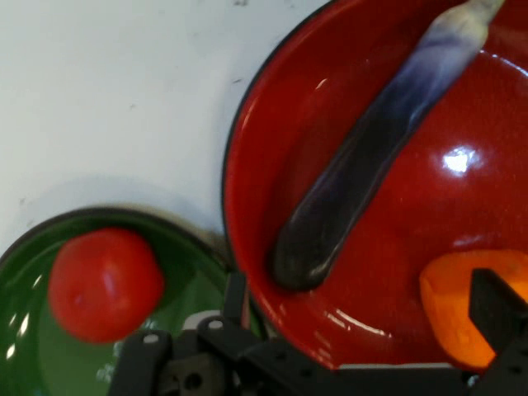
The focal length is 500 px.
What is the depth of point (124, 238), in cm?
31.7
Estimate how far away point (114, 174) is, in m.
0.356
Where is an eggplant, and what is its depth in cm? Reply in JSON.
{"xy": [312, 237], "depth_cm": 29.1}
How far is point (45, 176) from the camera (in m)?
0.368
